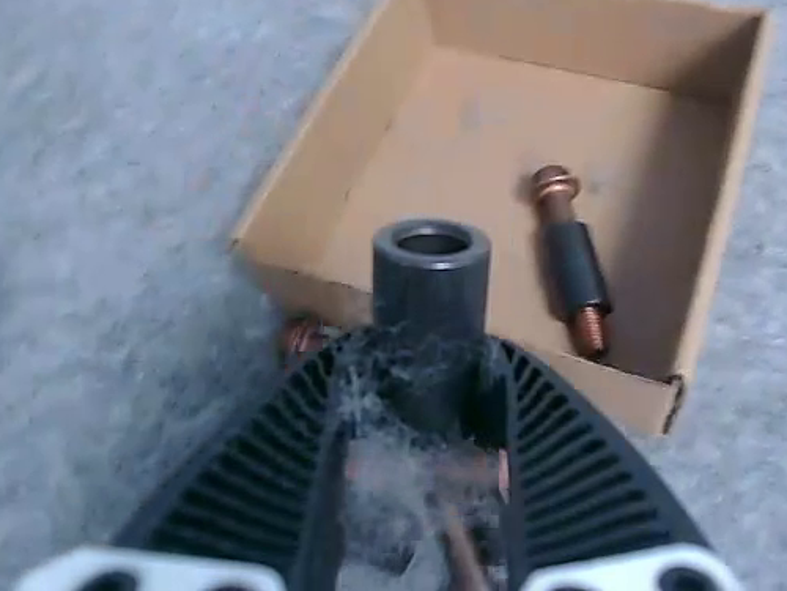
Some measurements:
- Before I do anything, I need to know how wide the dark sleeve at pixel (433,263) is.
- 2 cm.
